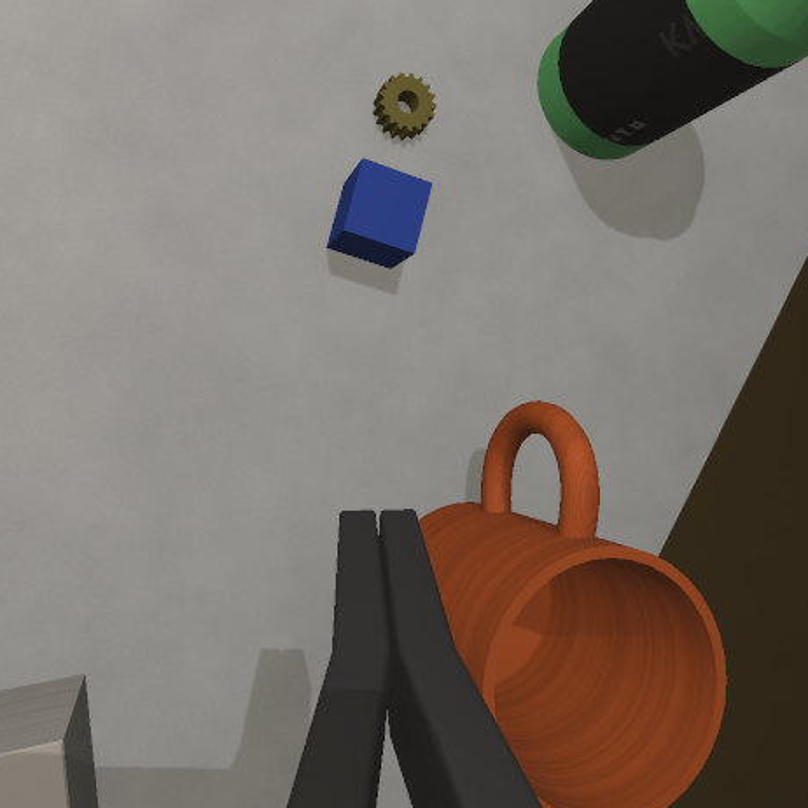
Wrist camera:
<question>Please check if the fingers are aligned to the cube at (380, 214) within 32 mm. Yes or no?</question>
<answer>yes</answer>
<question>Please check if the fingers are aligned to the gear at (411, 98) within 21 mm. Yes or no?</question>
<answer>no</answer>
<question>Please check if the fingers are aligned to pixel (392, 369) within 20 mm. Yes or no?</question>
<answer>no</answer>
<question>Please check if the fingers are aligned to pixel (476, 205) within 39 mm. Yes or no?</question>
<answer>no</answer>
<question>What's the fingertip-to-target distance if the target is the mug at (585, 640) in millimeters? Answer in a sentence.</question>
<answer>Right now, the mug at (585, 640) is 144 mm from the gripper tips.</answer>
